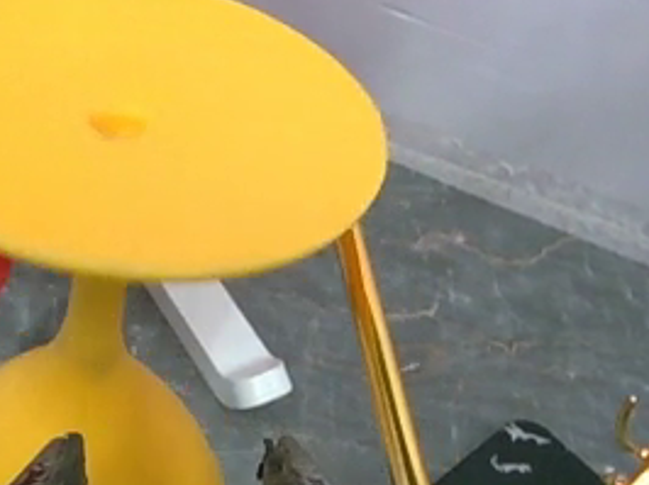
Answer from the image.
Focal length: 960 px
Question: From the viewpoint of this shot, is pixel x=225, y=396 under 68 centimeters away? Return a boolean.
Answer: True

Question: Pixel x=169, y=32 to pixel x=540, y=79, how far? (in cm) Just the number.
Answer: 44.5

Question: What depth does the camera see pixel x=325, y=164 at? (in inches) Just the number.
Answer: 5.3

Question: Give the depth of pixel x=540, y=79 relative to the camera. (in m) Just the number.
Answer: 0.566

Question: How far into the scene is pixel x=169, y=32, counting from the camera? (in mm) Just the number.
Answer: 148

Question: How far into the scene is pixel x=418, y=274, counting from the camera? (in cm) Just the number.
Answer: 56.0

